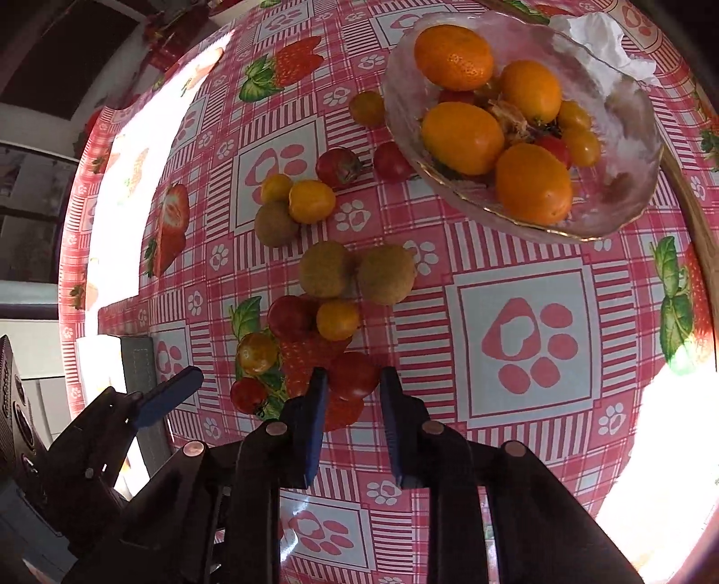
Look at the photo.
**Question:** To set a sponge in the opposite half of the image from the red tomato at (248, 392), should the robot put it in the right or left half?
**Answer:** right

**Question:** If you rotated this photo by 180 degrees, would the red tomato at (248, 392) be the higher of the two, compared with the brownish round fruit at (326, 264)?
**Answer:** yes

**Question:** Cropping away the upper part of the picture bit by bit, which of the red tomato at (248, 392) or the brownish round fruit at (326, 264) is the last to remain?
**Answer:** the red tomato

